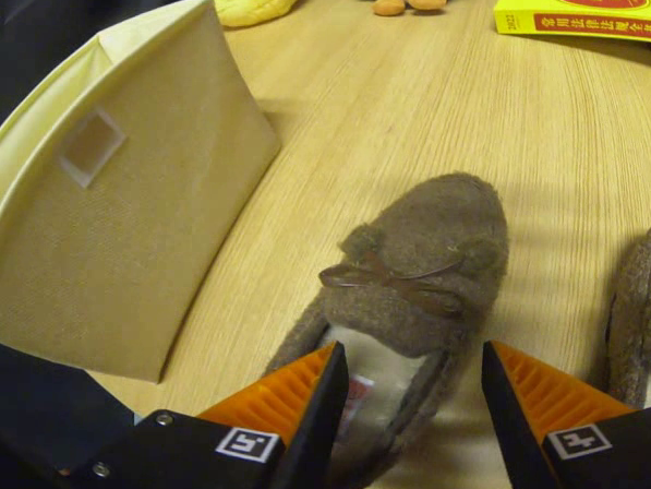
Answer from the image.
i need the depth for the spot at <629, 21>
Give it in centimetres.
That's 20.1 centimetres.
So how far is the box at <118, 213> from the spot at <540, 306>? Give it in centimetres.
It comes to 26.5 centimetres.
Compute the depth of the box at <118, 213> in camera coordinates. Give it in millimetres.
The camera is 188 millimetres from the box at <118, 213>.
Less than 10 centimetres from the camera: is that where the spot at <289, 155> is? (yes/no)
no
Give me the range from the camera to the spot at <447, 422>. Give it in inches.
7.0 inches, roughly.
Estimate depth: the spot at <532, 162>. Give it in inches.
The depth is 9.5 inches.
